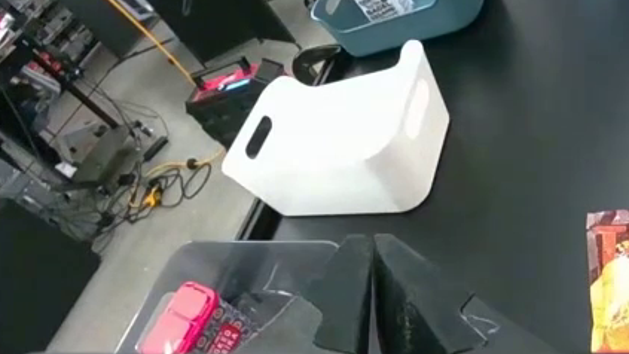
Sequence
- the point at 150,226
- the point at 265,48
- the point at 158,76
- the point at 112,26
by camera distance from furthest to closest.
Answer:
the point at 112,26 > the point at 158,76 > the point at 265,48 > the point at 150,226

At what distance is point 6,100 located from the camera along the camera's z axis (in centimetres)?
305.2

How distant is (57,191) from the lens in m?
3.07

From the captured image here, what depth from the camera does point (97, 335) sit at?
2174mm

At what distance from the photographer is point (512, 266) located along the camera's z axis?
12.93 inches

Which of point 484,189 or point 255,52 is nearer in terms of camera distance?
point 484,189

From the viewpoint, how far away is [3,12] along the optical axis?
2.71 meters

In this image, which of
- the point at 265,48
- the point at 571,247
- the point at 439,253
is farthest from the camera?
the point at 265,48

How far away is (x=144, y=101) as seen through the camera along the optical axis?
12.650ft

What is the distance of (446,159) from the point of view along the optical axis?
1.396ft

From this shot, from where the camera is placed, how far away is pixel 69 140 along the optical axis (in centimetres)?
383.0

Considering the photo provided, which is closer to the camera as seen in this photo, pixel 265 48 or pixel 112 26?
pixel 265 48

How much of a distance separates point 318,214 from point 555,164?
21.9cm

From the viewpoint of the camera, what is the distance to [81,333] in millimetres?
2268

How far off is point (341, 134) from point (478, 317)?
440 mm

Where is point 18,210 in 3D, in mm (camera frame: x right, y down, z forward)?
(-1393, 157, 2293)

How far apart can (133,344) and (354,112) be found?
0.970 ft

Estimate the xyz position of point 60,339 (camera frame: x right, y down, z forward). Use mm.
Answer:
(-1219, 781, 2339)

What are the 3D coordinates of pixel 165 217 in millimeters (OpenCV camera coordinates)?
(-760, 208, 2490)

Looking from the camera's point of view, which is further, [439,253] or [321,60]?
[321,60]

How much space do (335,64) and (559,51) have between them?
10.84 inches

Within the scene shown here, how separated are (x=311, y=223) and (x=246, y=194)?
1.74 m

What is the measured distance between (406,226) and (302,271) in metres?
0.10
